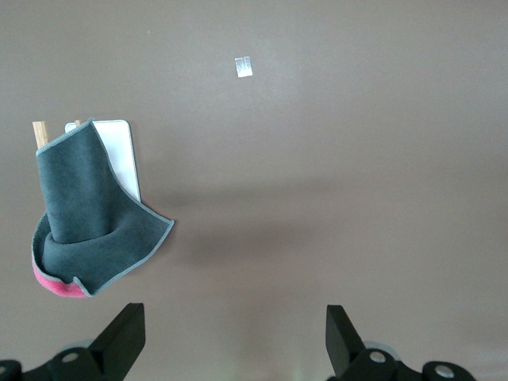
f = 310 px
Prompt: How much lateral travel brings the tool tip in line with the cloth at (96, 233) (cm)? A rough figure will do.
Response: Looks like 23 cm left.

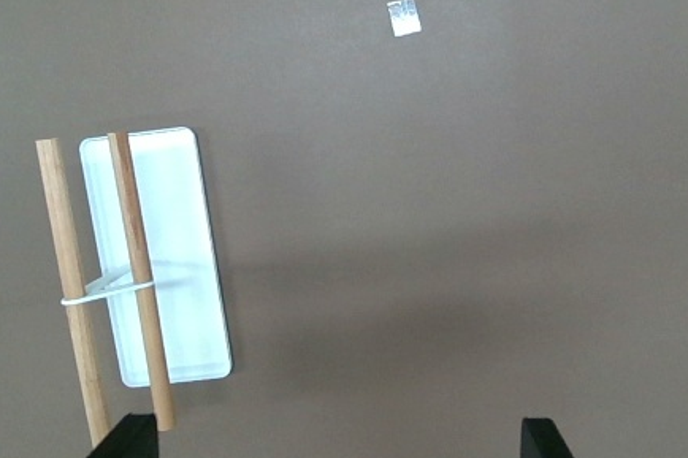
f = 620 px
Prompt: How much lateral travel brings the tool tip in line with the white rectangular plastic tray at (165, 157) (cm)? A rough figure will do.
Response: Looks like 19 cm left.

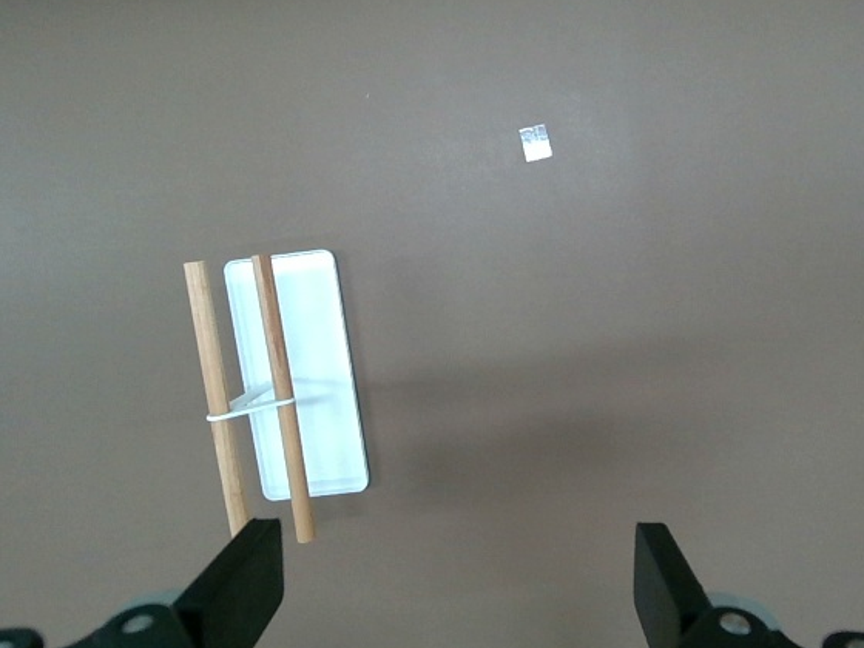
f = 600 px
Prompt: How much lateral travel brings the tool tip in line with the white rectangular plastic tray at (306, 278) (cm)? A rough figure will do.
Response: Looks like 17 cm left.

